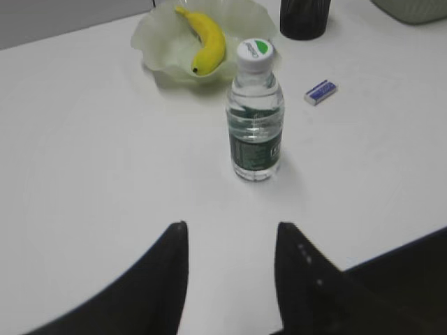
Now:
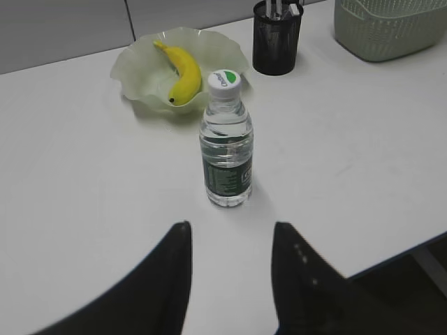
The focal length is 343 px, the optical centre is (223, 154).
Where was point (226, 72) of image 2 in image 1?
[257, 42]
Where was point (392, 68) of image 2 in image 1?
[433, 30]
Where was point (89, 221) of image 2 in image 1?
[115, 195]
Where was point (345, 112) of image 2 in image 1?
[380, 80]
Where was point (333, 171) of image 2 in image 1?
[366, 144]
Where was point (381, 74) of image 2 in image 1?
[421, 37]
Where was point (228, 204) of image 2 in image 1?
[255, 178]
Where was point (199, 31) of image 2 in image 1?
out of view
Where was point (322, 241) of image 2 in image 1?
[353, 218]
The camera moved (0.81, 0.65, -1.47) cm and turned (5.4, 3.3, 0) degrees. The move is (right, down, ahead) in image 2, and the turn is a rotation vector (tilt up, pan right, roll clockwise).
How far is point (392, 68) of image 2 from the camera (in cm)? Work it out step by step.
Same point in image 1: (433, 30)
Lens distortion: small
With the camera's turn undone = (433, 30) rotated by (-5.4, -3.3, 0) degrees = (401, 69)
Disparity in x = 401 - 392 = 9 px, too small to triangulate
Depth by eye ≈ 60.9 cm
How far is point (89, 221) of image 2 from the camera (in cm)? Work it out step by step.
Same point in image 1: (115, 195)
Lens distortion: small
With the camera's turn undone = (115, 195) rotated by (-5.4, -3.3, 0) degrees = (91, 229)
Disparity in y = 229 - 221 = 8 px, too small to triangulate
Depth by eye ≈ 41.5 cm
